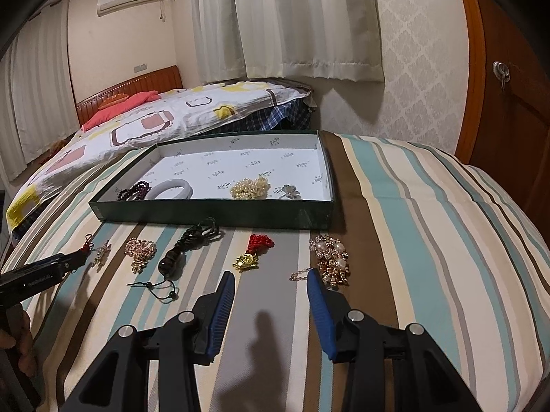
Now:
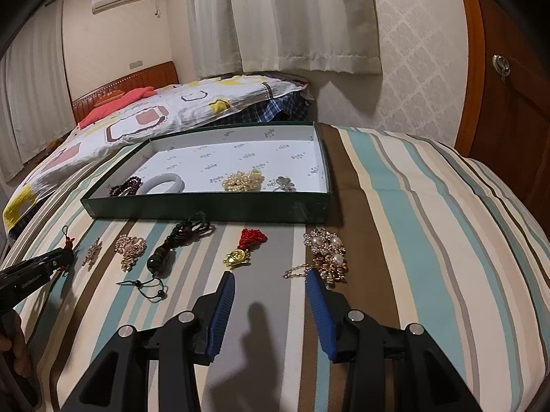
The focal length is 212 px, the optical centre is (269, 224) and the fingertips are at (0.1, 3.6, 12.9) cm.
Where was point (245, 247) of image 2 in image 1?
[254, 252]
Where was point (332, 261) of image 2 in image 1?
[335, 265]
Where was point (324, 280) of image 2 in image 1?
[327, 282]
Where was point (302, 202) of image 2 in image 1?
[307, 209]
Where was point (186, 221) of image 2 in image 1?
[196, 226]
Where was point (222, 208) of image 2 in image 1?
[231, 214]
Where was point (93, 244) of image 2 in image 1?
[102, 246]
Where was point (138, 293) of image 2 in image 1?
[149, 294]
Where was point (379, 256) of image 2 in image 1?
[379, 261]
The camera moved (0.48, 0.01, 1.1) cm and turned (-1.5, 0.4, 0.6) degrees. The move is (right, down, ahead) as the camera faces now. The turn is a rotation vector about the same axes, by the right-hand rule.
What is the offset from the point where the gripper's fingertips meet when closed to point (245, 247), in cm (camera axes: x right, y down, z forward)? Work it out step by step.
Match in image 1: (254, 252)
Lens distortion: small
With the camera's turn undone = (254, 252) rotated by (1.5, -0.4, -0.6) degrees = (253, 247)
Parallax in x = 253 - 245 = 8 px, too small to triangulate
Depth by eye ~ 17.4 cm
Right of the camera = (x - centre x) * depth / focal length = (245 - 269) * 17.4 / 212 = -2.0 cm
Down from the camera = (y - centre y) * depth / focal length = (247 - 224) * 17.4 / 212 = 1.9 cm
Offset = (right, down, depth) - fingertips = (-2.0, 1.9, 17.4) - (0.1, 3.6, 12.9) = (-2.1, -1.7, 4.5) cm
Between the fingers? no
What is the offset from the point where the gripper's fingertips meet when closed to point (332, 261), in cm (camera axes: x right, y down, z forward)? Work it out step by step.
Match in image 1: (335, 265)
Lens distortion: small
With the camera's turn undone = (335, 265) rotated by (1.5, -0.4, -0.6) degrees = (333, 259)
Parallax in y = 259 - 261 = -2 px, too small to triangulate
Depth by eye ~ 14.8 cm
Right of the camera ~ 4.6 cm
Down from the camera ~ 2.6 cm
Offset = (right, down, depth) - fingertips = (4.6, 2.6, 14.8) - (0.1, 3.6, 12.9) = (4.5, -1.0, 1.9) cm
Between the fingers? no
